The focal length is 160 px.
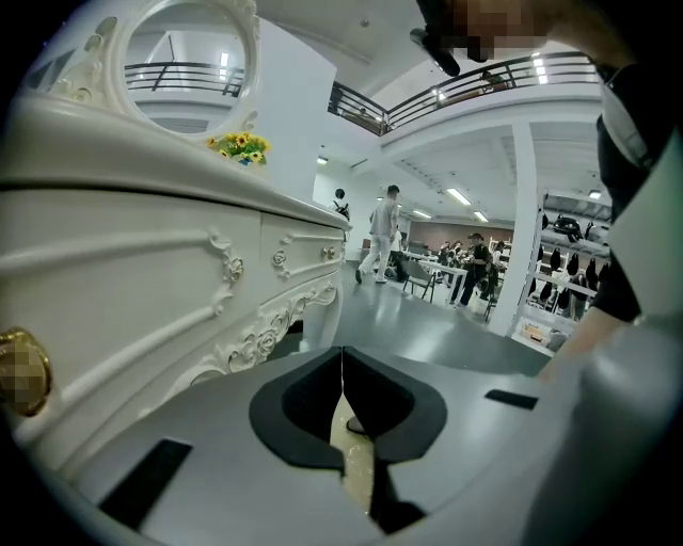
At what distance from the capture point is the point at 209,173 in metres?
0.08

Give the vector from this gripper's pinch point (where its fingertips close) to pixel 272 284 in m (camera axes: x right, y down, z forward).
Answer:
(-0.104, -0.035, 0.110)

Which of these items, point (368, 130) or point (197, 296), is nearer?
point (197, 296)

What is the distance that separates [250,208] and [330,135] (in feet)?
10.46

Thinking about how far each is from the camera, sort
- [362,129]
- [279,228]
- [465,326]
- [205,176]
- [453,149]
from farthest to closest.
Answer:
1. [362,129]
2. [453,149]
3. [465,326]
4. [279,228]
5. [205,176]

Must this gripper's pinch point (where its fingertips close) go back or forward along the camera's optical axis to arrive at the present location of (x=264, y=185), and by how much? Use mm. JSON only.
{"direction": "forward", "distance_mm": 28}

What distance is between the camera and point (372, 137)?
2.51 metres

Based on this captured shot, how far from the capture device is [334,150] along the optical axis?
9.505 ft

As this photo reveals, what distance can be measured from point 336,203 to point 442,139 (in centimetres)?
215.4

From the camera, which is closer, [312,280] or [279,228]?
[279,228]

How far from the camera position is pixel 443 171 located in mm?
2935

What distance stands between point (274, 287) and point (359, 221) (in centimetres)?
429.9

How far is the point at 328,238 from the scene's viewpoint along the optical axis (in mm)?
374

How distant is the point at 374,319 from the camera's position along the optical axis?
4.874 ft

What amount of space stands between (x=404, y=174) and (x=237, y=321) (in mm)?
4343

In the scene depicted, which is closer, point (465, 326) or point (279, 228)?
point (279, 228)

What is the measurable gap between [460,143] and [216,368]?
310.7 cm

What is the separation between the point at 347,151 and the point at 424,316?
3.28 metres

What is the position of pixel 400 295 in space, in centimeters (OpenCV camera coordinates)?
(90.9, 37.5, 232.6)

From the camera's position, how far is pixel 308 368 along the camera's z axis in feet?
0.26

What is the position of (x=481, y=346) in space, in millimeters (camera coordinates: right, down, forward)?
(1287, 684, 1111)

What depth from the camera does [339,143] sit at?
8.400 ft

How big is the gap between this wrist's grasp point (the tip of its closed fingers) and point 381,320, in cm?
148.7

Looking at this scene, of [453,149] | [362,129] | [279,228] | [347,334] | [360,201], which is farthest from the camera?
[360,201]

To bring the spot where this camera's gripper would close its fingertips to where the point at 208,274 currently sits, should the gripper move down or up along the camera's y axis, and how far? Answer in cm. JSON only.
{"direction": "up", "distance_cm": 5.0}

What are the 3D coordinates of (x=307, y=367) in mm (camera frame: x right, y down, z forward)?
(-17, 52, 79)

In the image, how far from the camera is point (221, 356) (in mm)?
130
